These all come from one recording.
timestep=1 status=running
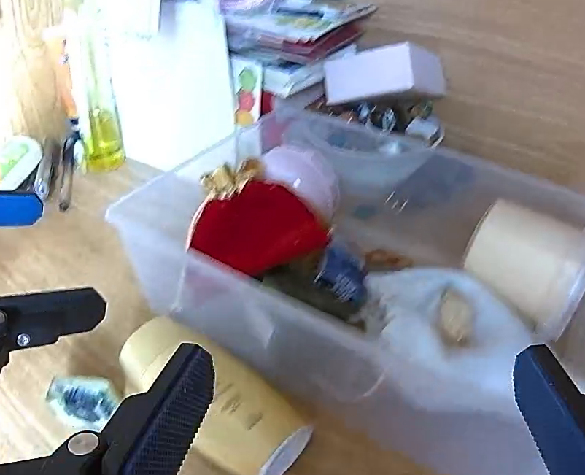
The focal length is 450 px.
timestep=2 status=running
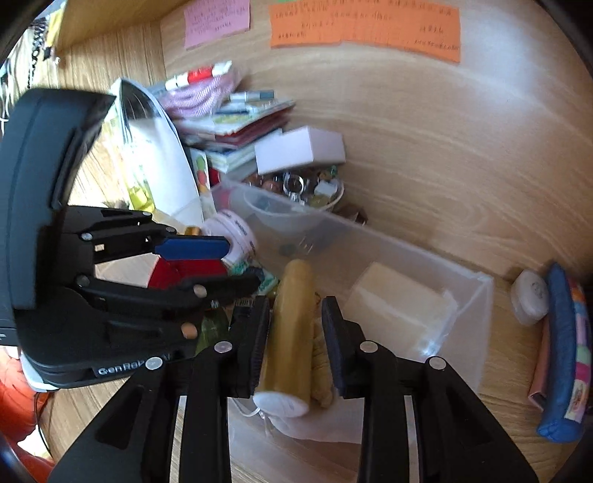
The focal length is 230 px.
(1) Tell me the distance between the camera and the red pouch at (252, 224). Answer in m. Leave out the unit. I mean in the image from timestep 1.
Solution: 0.244
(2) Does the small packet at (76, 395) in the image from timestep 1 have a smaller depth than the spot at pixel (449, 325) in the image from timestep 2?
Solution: no
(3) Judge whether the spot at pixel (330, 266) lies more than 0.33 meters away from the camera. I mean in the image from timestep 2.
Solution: no
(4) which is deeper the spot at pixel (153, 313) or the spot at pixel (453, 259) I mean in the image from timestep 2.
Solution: spot at pixel (453, 259)
